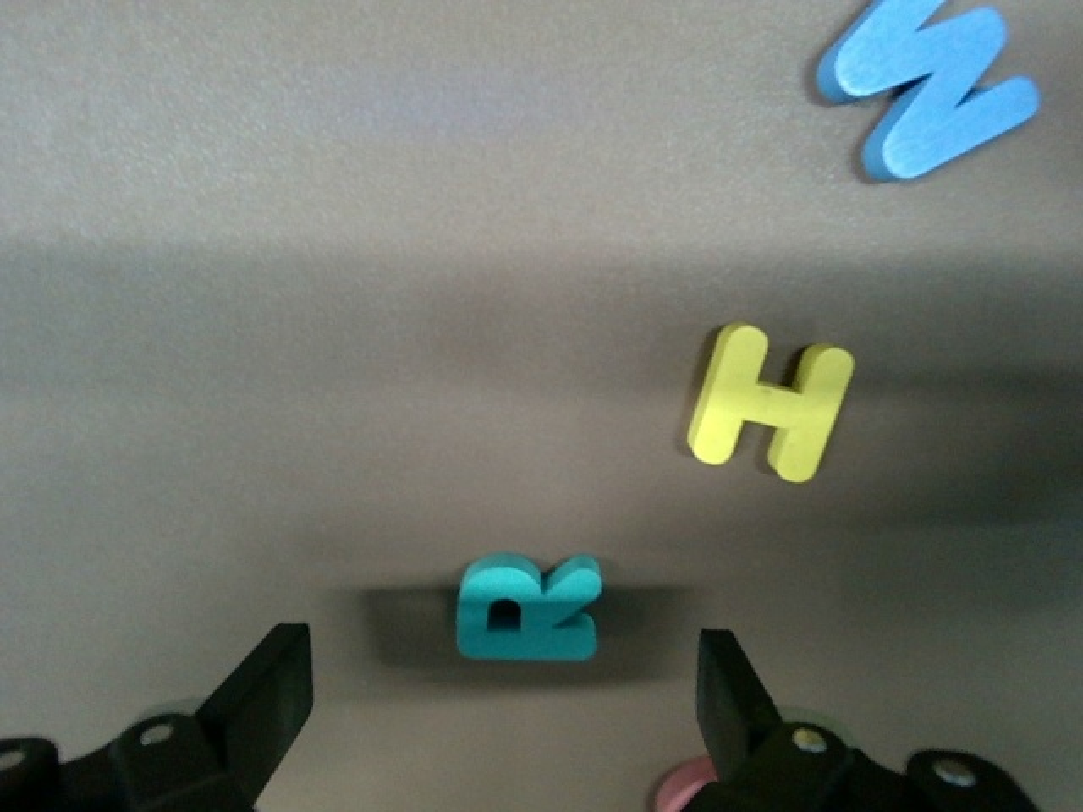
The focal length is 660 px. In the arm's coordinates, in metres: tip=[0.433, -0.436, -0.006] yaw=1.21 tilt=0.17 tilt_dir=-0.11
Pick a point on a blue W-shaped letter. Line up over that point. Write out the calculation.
Blue W-shaped letter: pixel (941, 117)
Spot straight below the gripper: (505, 661)
Gap right in the image ~ 0.092 m
Gap up in the image ~ 0.124 m
Image right, in the arm's axes = (cos(yaw), sin(yaw)) = (cos(1.21), sin(1.21)) = (0.353, 0.936)
Image up, in the arm's axes = (-sin(yaw), cos(yaw)) = (-0.936, 0.353)
Move = gap right * image right + gap up * image up = 0.092 * (0.353, 0.936) + 0.124 * (-0.936, 0.353) = (-0.084, 0.130) m
Target = tip + move = (0.433, -0.436) + (-0.084, 0.130) = (0.349, -0.306) m
Distance to move = sqrt((-0.084)**2 + 0.130**2) = 0.155 m
Lined up before the move (within 0.02 m)? 0.155 >= 0.02, so no
